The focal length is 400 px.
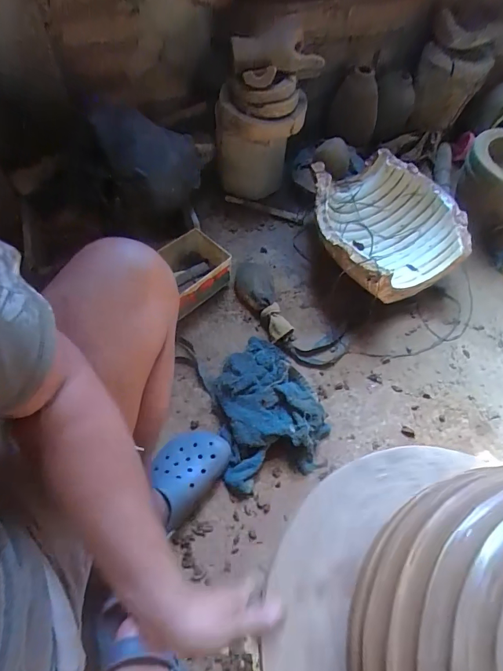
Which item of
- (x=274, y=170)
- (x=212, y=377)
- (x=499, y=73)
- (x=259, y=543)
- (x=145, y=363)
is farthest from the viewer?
(x=499, y=73)

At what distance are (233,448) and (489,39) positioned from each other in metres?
1.273

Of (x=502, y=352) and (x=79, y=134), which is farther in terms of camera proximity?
(x=502, y=352)

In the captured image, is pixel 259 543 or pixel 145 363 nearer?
pixel 145 363

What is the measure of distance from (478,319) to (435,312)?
107 mm

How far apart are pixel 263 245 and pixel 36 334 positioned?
0.766 meters

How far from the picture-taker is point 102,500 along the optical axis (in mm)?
356

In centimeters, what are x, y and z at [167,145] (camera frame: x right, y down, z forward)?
(-17.7, -40.0, 83.8)

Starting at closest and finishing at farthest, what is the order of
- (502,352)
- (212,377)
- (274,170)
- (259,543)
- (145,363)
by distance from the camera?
(145,363), (259,543), (212,377), (502,352), (274,170)

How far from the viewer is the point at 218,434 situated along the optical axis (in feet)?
2.377

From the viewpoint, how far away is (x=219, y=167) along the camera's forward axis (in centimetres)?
104.2

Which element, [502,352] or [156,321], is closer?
[156,321]

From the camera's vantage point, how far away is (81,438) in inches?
13.82

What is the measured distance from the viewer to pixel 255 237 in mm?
1017

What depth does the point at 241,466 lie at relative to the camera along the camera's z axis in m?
0.714

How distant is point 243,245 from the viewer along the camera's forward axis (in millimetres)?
993

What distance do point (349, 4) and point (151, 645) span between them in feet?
4.201

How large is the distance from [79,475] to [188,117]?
0.902 meters

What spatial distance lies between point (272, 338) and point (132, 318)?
452mm

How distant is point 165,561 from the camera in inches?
14.61

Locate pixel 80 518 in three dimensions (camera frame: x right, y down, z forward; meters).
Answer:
(-0.154, 0.165, 0.360)

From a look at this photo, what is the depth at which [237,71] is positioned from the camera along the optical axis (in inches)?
33.26

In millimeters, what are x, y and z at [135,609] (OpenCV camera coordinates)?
(-105, 248, 362)
